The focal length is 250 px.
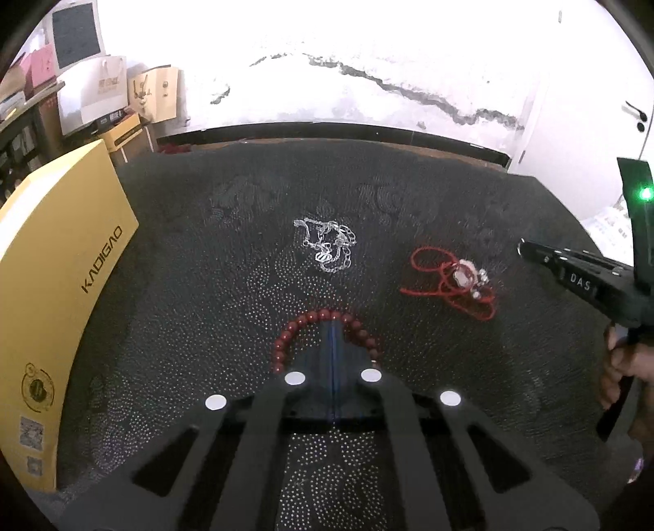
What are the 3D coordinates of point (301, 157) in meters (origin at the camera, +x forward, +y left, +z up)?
(0.305, 0.036, 0.140)

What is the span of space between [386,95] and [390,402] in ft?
5.038

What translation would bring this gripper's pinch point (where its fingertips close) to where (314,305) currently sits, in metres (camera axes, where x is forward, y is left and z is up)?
(0.040, 0.010, 0.006)

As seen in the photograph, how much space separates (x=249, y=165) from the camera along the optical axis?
0.289m

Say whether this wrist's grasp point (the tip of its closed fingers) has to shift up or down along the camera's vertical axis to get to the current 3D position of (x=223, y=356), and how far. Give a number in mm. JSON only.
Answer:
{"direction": "down", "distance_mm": 24}

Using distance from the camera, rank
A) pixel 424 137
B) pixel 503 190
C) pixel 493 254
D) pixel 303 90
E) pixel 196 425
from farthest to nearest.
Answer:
pixel 424 137 → pixel 303 90 → pixel 503 190 → pixel 493 254 → pixel 196 425

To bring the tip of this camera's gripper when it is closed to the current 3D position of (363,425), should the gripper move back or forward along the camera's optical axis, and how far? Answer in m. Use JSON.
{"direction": "back", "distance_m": 0.064}

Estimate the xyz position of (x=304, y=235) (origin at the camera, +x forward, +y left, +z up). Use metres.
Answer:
(0.213, 0.021, 0.025)

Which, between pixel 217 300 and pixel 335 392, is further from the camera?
pixel 217 300

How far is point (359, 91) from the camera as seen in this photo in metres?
1.162

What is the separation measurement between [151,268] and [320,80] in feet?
4.542

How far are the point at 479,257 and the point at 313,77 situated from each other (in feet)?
4.501

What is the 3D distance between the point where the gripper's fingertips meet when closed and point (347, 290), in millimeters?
54

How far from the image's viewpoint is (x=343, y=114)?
1.277 m

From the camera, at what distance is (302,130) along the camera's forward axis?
4.398 feet

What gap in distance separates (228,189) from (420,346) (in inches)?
9.62

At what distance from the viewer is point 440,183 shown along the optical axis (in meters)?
0.291

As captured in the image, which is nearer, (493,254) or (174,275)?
(174,275)

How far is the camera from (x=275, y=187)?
25.8 centimetres

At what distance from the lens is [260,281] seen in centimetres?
18.0

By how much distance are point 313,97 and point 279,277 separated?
4.560ft

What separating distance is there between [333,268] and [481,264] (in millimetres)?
142

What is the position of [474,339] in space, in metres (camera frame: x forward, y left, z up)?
(0.157, -0.108, -0.056)

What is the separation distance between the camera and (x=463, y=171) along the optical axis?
0.327m

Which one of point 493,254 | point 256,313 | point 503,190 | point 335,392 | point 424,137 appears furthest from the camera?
point 424,137

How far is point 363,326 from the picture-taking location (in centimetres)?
16.2

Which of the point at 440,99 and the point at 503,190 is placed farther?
the point at 440,99
